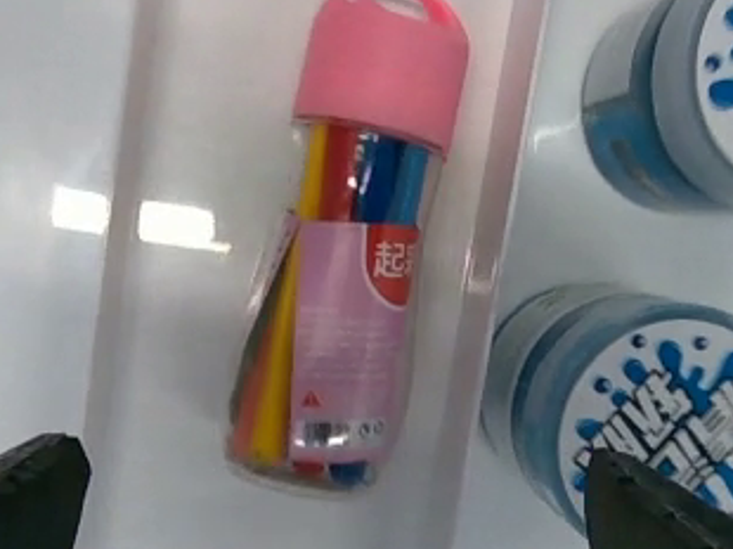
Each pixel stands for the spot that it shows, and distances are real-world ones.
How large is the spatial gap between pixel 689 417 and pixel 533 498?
0.267 feet

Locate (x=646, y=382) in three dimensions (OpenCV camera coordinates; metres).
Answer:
(0.065, 0.025, 0.215)

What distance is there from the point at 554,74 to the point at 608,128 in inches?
1.10

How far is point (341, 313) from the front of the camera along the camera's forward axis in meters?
0.23

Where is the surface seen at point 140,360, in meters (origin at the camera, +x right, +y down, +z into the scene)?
(-0.066, 0.025, 0.270)

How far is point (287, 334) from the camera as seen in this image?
232 mm

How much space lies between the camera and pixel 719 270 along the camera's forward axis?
28.8 centimetres

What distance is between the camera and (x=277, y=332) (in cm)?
23.2

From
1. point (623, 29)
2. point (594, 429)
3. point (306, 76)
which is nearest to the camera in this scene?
point (594, 429)

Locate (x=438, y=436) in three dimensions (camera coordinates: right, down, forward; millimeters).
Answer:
(22, 49, 280)

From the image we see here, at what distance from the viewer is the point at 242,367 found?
237 mm

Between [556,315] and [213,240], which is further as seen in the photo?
[213,240]

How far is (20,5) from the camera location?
0.857 ft

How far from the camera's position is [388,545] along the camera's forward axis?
0.28 meters

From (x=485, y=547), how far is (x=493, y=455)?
3.0 cm

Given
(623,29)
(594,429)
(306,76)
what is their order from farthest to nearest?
(623,29) > (306,76) > (594,429)

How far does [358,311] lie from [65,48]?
0.11m

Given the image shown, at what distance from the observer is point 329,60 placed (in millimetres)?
235

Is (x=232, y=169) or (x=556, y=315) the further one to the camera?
(x=232, y=169)

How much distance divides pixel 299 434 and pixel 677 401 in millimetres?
92

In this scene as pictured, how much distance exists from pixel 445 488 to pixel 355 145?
0.365ft

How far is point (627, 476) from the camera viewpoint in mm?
126
